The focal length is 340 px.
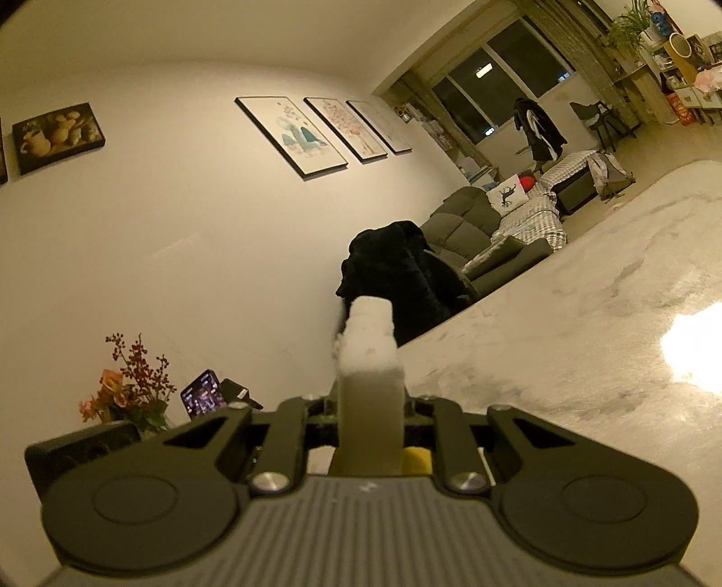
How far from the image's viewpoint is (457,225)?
7.369 feet

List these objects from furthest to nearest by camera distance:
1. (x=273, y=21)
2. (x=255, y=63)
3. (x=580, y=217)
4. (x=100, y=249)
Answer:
(x=580, y=217) → (x=255, y=63) → (x=273, y=21) → (x=100, y=249)

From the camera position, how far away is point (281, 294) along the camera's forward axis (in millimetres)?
1297

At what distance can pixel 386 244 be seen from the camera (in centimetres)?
120.5

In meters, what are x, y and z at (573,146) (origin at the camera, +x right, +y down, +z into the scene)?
(2.562, -1.973, 3.349)

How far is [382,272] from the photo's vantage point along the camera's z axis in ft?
3.88

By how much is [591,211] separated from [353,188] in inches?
77.75

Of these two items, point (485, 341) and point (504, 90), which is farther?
point (504, 90)

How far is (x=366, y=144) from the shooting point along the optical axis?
8.027 ft

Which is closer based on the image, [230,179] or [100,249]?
[100,249]

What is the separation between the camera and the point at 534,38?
2982 mm

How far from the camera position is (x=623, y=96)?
2724 mm

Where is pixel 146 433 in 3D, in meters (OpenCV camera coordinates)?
(-0.553, 0.323, 0.645)

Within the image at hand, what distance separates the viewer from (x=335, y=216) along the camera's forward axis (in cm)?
175.9

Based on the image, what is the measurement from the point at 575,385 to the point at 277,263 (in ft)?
4.17

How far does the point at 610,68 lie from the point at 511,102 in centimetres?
156.2

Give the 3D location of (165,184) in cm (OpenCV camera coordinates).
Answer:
(-83.9, -48.2, 112.4)

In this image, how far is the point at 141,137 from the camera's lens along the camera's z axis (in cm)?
110.9

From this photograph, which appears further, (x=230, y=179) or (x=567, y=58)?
(x=567, y=58)

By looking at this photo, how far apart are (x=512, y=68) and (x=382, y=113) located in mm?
2076

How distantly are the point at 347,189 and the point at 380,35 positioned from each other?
6.880 feet

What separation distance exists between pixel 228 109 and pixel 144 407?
65.03 inches

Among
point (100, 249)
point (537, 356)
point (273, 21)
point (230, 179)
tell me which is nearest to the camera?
point (537, 356)
